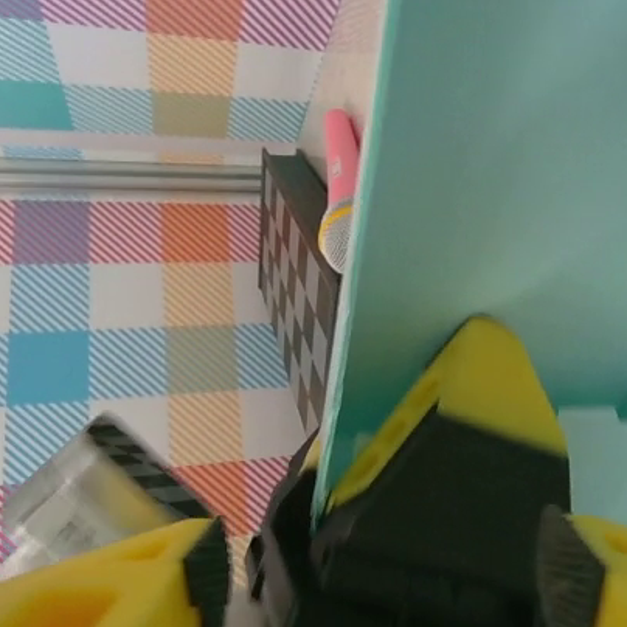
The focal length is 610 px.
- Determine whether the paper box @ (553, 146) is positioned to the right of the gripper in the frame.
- Yes
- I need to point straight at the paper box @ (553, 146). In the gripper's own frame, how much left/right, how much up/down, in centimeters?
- 4.1cm right, 4.5cm up
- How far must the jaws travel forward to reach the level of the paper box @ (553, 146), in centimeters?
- 8.1cm
